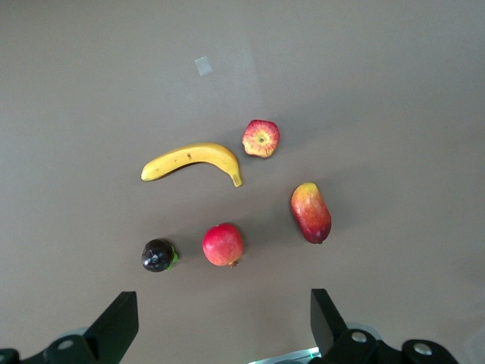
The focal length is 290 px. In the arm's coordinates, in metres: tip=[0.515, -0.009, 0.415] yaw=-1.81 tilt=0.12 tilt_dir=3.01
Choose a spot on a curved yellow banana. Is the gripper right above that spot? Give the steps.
Curved yellow banana: at (193, 159)
Going straight down, the gripper lands at: (236, 174)
Error right in the picture ~ -0.079 m
Error up in the picture ~ 0.030 m
Picture right, in the arm's axes = (cos(yaw), sin(yaw)) = (cos(-1.81), sin(-1.81)) = (-0.237, -0.972)
Picture up, in the arm's axes = (-sin(yaw), cos(yaw)) = (0.972, -0.237)
Move = error right * picture right + error up * picture up = -0.079 * (-0.237, -0.972) + 0.030 * (0.972, -0.237) = (0.048, 0.070) m
New position = tip + move = (0.515, -0.009) + (0.048, 0.070) = (0.563, 0.061) m
Distance to move = sqrt(0.048**2 + 0.070**2) = 0.085 m
Lined up (within 0.02 m)? 0.085 >= 0.02, so no
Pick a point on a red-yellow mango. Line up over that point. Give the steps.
Red-yellow mango: at (311, 213)
Going straight down, the gripper lands at: (236, 174)
Error right in the picture ~ 0.136 m
Error up in the picture ~ -0.070 m
Picture right, in the arm's axes = (cos(yaw), sin(yaw)) = (cos(-1.81), sin(-1.81)) = (-0.237, -0.972)
Picture up, in the arm's axes = (-sin(yaw), cos(yaw)) = (0.972, -0.237)
Move = error right * picture right + error up * picture up = 0.136 * (-0.237, -0.972) + (-0.070) * (0.972, -0.237) = (-0.100, -0.116) m
New position = tip + move = (0.515, -0.009) + (-0.100, -0.116) = (0.415, -0.125) m
Distance to move = sqrt((-0.100)**2 + (-0.116)**2) = 0.153 m
Lined up already (within 0.02 m)? 0.153 >= 0.02, so no
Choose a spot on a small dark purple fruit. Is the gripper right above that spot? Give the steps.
Small dark purple fruit: at (158, 254)
Going straight down, the gripper lands at: (236, 174)
Error right in the picture ~ -0.149 m
Error up in the picture ~ -0.143 m
Picture right, in the arm's axes = (cos(yaw), sin(yaw)) = (cos(-1.81), sin(-1.81)) = (-0.237, -0.972)
Picture up, in the arm's axes = (-sin(yaw), cos(yaw)) = (0.972, -0.237)
Move = error right * picture right + error up * picture up = -0.149 * (-0.237, -0.972) + (-0.143) * (0.972, -0.237) = (-0.104, 0.179) m
New position = tip + move = (0.515, -0.009) + (-0.104, 0.179) = (0.411, 0.170) m
Distance to move = sqrt((-0.104)**2 + 0.179**2) = 0.207 m
Lined up (within 0.02 m)? 0.207 >= 0.02, so no
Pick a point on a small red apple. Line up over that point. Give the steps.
Small red apple: at (261, 138)
Going straight down, the gripper lands at: (236, 174)
Error right in the picture ~ 0.044 m
Error up in the picture ~ 0.068 m
Picture right, in the arm's axes = (cos(yaw), sin(yaw)) = (cos(-1.81), sin(-1.81)) = (-0.237, -0.972)
Picture up, in the arm's axes = (-sin(yaw), cos(yaw)) = (0.972, -0.237)
Move = error right * picture right + error up * picture up = 0.044 * (-0.237, -0.972) + 0.068 * (0.972, -0.237) = (0.056, -0.059) m
New position = tip + move = (0.515, -0.009) + (0.056, -0.059) = (0.571, -0.068) m
Distance to move = sqrt(0.056**2 + (-0.059)**2) = 0.081 m
Lined up already (within 0.02 m)? 0.081 >= 0.02, so no
